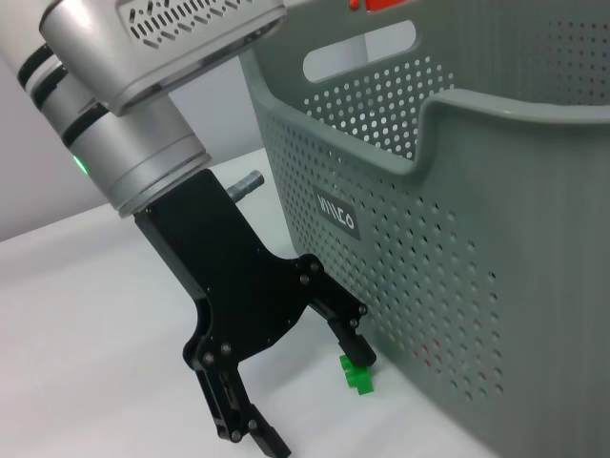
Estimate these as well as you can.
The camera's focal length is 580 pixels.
In this image, is the point at (44, 394) over 790 mm away from the camera? Yes or no? -> no
Need depth of the point at (542, 25) from the camera. In mm, please. A rough figure will do. Just the number. -> 472
Find the distance between the point at (396, 370) and the point at (321, 153). In mm, please. A rough figure will do. Just the number. -> 144
Could you work out the distance between the point at (20, 137) and the point at (498, 285) in mm? A rough figure will do. Just the number. -> 594
the depth at the point at (20, 137) in mm? A rough figure will do. Just the number. -> 649
Is the point at (396, 370) nearer to the point the photo was taken from than the point at (215, 31)? Yes or no? -> no
Which is closest to the camera between the point at (498, 285) and the point at (321, 153)? -> point at (498, 285)
